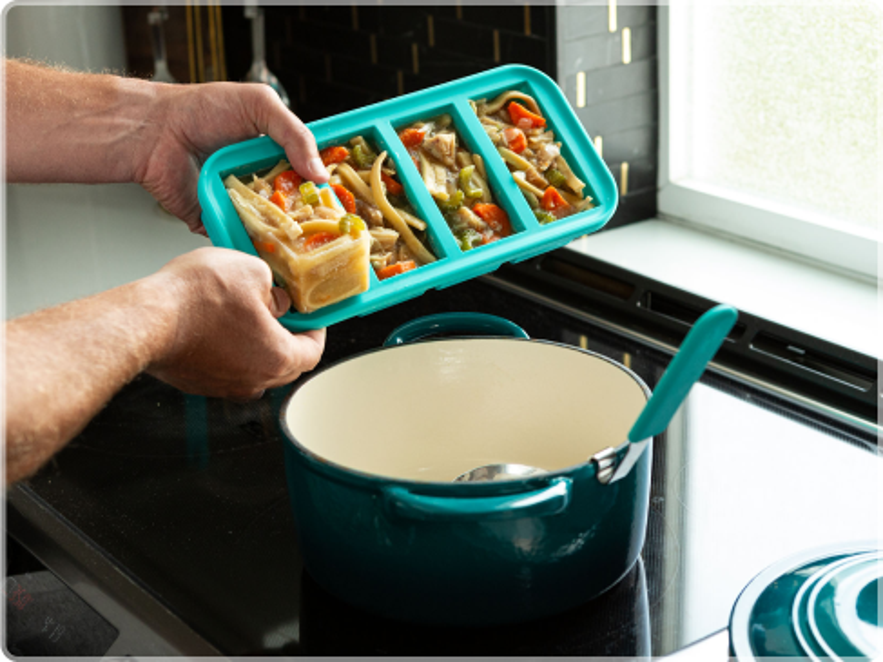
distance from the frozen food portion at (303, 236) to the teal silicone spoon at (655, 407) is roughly 0.30 metres
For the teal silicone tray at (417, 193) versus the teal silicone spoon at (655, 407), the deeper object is the teal silicone tray.
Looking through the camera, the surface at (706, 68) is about 1.52 metres away.
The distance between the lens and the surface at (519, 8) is 1.47 metres.
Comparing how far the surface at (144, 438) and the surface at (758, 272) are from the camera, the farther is the surface at (758, 272).
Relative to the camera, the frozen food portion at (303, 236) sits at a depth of 1.06 metres.
